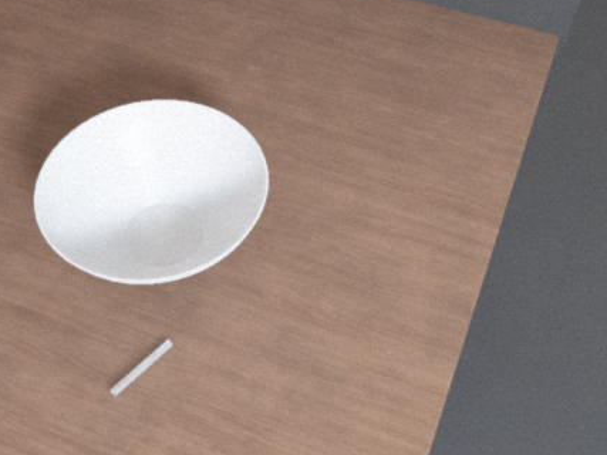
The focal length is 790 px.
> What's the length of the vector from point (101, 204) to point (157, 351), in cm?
19
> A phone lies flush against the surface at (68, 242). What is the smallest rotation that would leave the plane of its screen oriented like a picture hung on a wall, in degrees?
36
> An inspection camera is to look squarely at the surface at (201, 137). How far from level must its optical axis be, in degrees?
37
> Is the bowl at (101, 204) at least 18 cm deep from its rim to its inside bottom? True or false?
false
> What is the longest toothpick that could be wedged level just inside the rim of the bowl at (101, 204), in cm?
24
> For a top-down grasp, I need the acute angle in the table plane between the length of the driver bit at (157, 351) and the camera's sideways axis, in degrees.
48
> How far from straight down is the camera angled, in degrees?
36
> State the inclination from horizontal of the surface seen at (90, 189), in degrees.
49
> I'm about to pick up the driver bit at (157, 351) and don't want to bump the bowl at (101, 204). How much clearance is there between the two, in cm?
6
